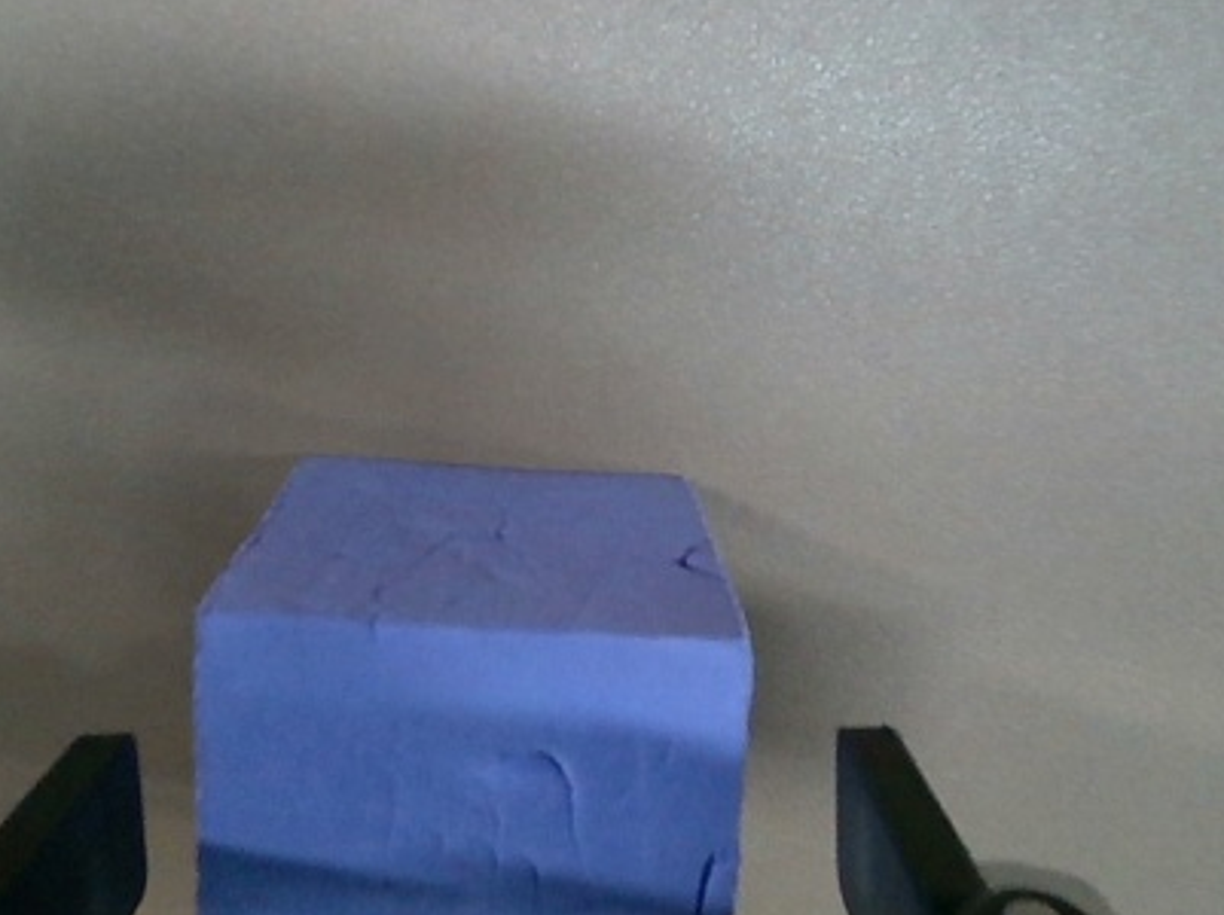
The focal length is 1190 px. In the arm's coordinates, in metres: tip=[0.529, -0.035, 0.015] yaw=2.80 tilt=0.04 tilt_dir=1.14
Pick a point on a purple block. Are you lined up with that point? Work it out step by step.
Purple block: pixel (477, 675)
Going straight down, the gripper lands at: (490, 745)
Error right in the image ≈ 0.002 m
Error up in the image ≈ 0.028 m
Image right, in the arm's axes = (cos(yaw), sin(yaw)) = (cos(2.80), sin(2.80)) = (-0.942, 0.335)
Image up, in the arm's axes = (-sin(yaw), cos(yaw)) = (-0.335, -0.942)
Move = error right · image right + error up · image up = 0.002 · (-0.942, 0.335) + 0.028 · (-0.335, -0.942) = (-0.011, -0.026) m
Target = tip + move = (0.529, -0.035) + (-0.011, -0.026) = (0.518, -0.061) m
Length of the move = √((-0.011)² + (-0.026)²) = 0.028 m
Lined up (within 0.02 m)? 0.028 ≥ 0.02, so no
